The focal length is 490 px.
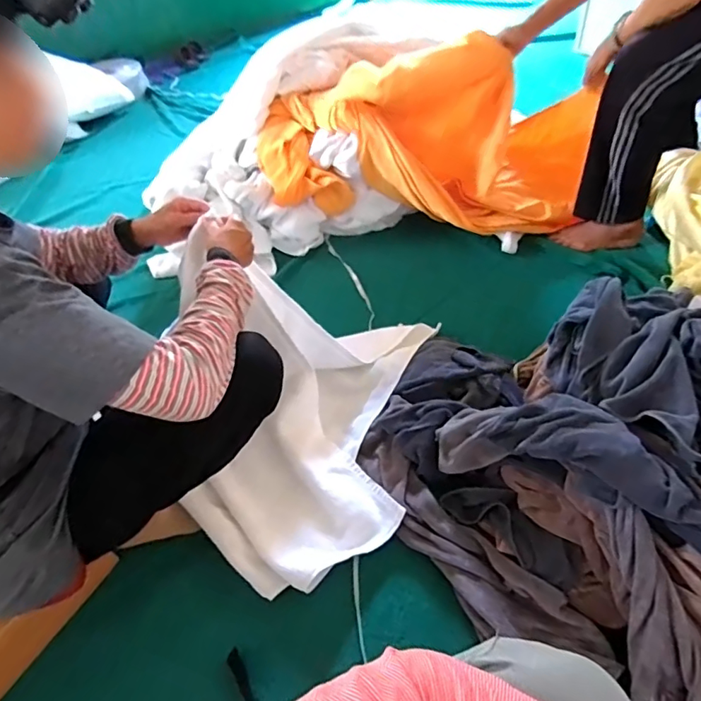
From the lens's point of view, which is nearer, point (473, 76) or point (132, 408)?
point (132, 408)

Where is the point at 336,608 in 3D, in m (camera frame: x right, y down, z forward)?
(-0.020, 0.383, 0.729)

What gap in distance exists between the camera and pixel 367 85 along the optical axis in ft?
3.901

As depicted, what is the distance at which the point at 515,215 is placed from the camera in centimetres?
122.5

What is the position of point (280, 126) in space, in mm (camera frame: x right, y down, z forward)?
(-183, -582, 1280)

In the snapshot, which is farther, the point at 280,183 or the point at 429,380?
the point at 280,183

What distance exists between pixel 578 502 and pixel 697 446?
15.9cm

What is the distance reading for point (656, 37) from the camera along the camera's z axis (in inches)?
35.25

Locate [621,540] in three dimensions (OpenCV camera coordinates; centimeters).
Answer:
(33.0, 23.1, 59.8)

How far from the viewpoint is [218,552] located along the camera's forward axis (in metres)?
0.800

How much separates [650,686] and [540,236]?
1000mm

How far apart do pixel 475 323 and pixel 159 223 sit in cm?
69.2

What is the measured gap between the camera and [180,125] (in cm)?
209.9

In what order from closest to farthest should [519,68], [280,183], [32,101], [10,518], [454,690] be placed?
[454,690] < [32,101] < [10,518] < [280,183] < [519,68]

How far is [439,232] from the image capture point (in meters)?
1.346

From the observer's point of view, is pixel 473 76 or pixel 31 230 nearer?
pixel 31 230

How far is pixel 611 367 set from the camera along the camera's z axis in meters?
0.735

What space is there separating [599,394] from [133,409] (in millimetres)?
643

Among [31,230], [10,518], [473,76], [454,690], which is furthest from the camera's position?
[473,76]

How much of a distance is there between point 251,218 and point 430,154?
49.7 cm

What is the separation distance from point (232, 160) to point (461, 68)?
24.64 inches

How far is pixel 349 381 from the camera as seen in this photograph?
984 millimetres

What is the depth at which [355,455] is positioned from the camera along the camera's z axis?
87.6cm
